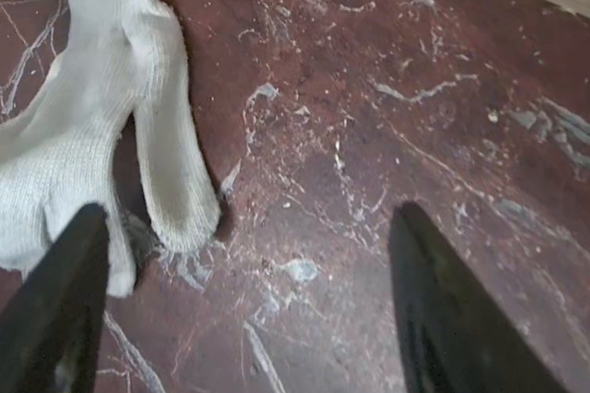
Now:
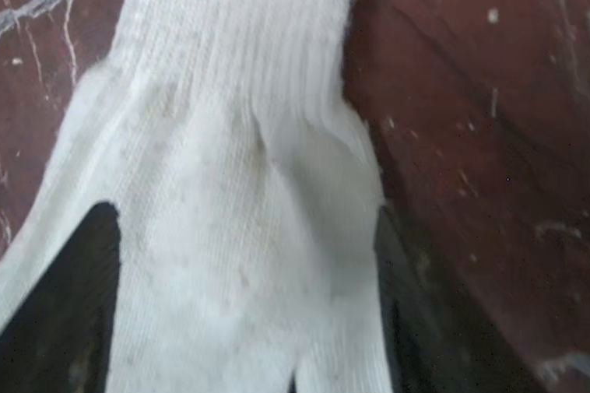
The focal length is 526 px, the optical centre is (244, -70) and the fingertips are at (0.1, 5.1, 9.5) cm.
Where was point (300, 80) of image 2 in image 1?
out of view
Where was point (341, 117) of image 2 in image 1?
[157, 7]
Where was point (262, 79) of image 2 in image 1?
[122, 9]
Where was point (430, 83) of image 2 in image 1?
out of view
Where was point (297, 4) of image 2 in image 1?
out of view
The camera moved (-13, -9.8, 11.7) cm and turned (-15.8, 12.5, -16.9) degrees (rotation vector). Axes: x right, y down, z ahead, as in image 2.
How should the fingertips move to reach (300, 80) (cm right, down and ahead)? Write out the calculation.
Match in image 1: out of view, so can't triangulate
Estimated depth ≈ 13.9 cm
Right of the camera ≈ 1.5 cm
Down from the camera ≈ 3.7 cm
From the fingertips = (right, down, depth) - fingertips = (1.5, 3.7, 13.9) - (0.1, 5.1, 9.5) = (1.4, -1.4, 4.4) cm
Would the fingertips close on that exact spot? no
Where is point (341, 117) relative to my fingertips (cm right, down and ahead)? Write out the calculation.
Match in image 1: (157, 7)
Lens distortion: small
Corrected for the turn = (157, 7) rotated by (15.8, -12.5, 16.9) degrees = (35, -186)
Disparity in x = 35 - 341 = -306 px
Pixels from centre = 35 - 244 = -209 px
Depth = (focal length * move right - pixels from centre * move ahead) / disparity = (526 * (-13) - (-209) * 11.7) / (-306) = (-6838 - (-2445.3)) / (-306) = -4392.7 / (-306) = 14.4 cm
Right of the camera ≈ 2.6 cm
Down from the camera ≈ 4.7 cm
From the fingertips = (right, down, depth) - fingertips = (2.6, 4.7, 14.4) - (0.1, 5.1, 9.5) = (2.5, -0.4, 4.9) cm
Would the fingertips close on that exact spot? no
